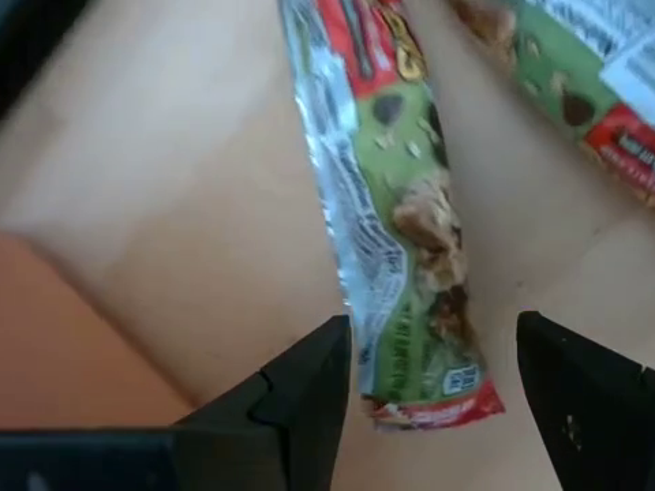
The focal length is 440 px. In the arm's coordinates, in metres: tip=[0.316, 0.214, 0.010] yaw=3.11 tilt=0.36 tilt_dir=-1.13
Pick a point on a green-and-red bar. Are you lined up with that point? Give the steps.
Green-and-red bar: at (400, 233)
Going straight down, the gripper lands at: (430, 327)
Error right in the image ≈ -0.006 m
Error up in the image ≈ 0.023 m
Image right, in the arm's axes = (cos(yaw), sin(yaw)) = (cos(3.11), sin(3.11)) = (-1.000, 0.032)
Image up, in the arm's axes = (-sin(yaw), cos(yaw)) = (-0.032, -1.000)
Move = error right * image right + error up * image up = -0.006 * (-1.000, 0.032) + 0.023 * (-0.032, -1.000) = (0.005, -0.023) m
Goal = tip + move = (0.316, 0.214) + (0.005, -0.023) = (0.321, 0.191) m
Distance to move = sqrt(0.005^2 + (-0.023)^2) = 0.024 m
Lined up (within 0.02 m)? 0.024 >= 0.02, so no
